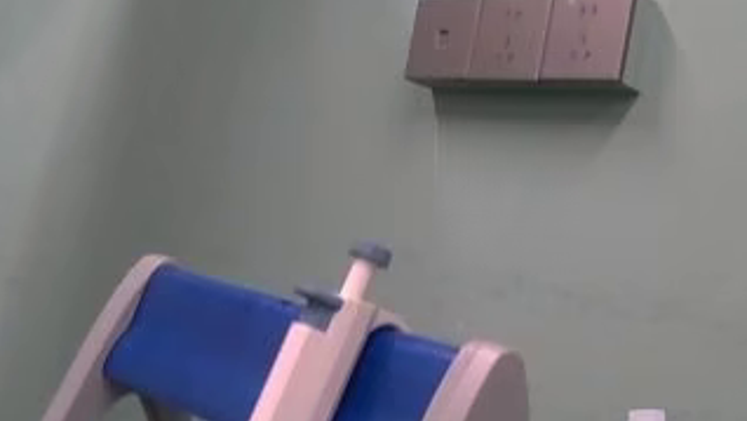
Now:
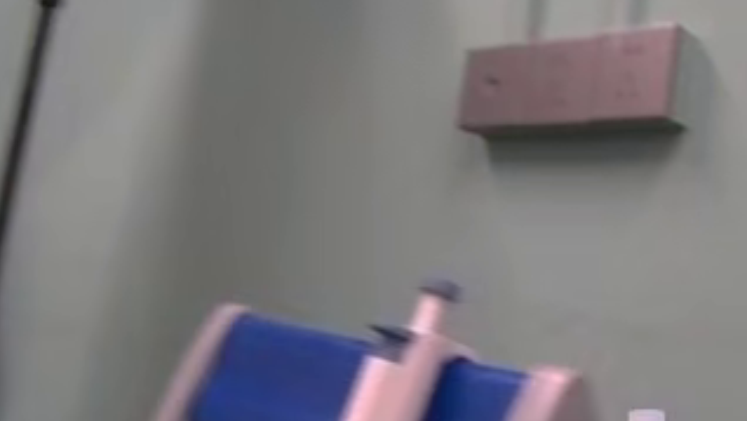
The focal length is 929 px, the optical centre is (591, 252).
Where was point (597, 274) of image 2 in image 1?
[541, 236]
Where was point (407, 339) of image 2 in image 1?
[333, 306]
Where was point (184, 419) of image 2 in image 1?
[99, 372]
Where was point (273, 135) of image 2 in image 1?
[212, 73]
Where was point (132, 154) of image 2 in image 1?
[63, 83]
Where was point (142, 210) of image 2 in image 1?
[71, 143]
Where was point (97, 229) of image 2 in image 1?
[23, 160]
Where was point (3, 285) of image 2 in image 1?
out of view
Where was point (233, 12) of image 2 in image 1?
out of view
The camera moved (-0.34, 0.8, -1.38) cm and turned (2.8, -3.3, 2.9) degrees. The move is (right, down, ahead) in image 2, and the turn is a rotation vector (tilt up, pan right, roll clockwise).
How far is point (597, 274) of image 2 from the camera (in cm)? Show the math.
Same point in image 1: (541, 236)
Lens distortion: small
Corrected for the turn = (541, 236) rotated by (-2.8, 3.3, -2.9) degrees = (595, 283)
Shift in y = 283 - 274 = 9 px, too small to triangulate
Depth by eye: about 87.5 cm
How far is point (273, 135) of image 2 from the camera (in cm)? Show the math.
Same point in image 1: (212, 73)
Lens distortion: small
Corrected for the turn = (212, 73) rotated by (-2.8, 3.3, -2.9) degrees = (269, 140)
Shift in y = 140 - 135 = 5 px, too small to triangulate
Depth by eye: about 124.7 cm
